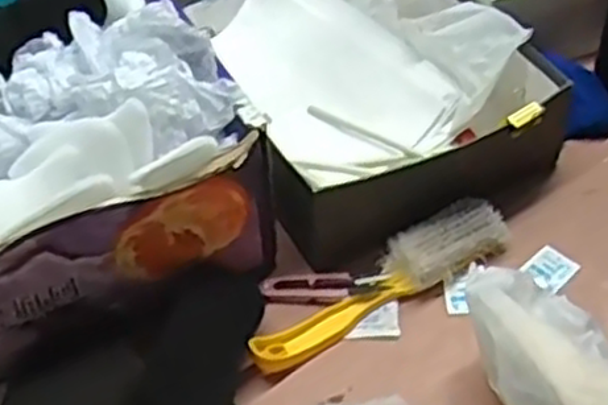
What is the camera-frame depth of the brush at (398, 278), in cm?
70.1
